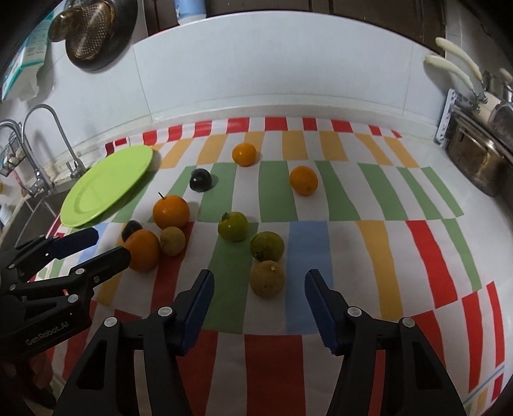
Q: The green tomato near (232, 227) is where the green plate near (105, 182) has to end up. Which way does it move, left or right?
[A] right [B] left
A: A
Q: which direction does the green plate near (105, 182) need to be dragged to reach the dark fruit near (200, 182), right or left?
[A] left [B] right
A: B
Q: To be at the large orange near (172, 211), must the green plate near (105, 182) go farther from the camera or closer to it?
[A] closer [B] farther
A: A
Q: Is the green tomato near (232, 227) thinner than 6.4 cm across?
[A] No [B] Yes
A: B
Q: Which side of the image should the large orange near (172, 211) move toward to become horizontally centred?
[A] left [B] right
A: B
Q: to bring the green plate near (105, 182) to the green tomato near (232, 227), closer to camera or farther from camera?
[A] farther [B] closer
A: B
